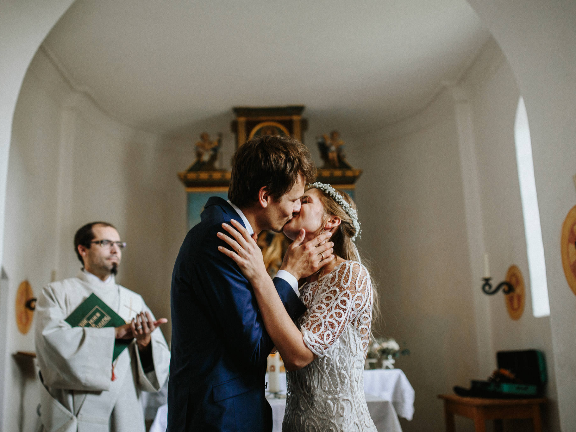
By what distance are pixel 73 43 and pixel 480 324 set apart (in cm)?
549

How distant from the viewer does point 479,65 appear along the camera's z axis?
251 inches

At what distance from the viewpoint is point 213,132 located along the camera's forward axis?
334 inches

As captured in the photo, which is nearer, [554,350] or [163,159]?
[554,350]

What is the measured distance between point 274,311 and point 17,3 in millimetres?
2853

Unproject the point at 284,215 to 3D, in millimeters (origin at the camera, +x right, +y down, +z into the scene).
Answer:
(-13, -1, 2131)

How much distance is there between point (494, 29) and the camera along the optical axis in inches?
148

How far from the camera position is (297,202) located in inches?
91.1

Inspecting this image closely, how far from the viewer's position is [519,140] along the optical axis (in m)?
5.51

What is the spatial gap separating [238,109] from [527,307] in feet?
14.4

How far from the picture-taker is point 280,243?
23.4ft

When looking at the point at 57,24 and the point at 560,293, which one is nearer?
the point at 560,293

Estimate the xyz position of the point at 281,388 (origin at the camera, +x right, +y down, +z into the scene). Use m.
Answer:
(-0.05, 1.18, 3.79)

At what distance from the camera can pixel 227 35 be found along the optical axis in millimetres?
5871

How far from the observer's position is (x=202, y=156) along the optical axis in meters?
7.54

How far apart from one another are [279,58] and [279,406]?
423 centimetres

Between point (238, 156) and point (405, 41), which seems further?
point (405, 41)

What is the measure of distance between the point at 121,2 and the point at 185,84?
179 cm

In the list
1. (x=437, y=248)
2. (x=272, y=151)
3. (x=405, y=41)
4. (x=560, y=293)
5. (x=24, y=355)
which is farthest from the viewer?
(x=437, y=248)

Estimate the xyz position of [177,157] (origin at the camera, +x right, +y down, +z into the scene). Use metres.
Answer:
(-1.72, -0.92, 8.58)

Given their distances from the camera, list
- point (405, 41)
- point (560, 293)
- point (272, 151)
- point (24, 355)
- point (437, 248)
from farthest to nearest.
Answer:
1. point (437, 248)
2. point (405, 41)
3. point (24, 355)
4. point (560, 293)
5. point (272, 151)

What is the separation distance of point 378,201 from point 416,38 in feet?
9.35

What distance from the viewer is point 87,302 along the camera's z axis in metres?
3.69
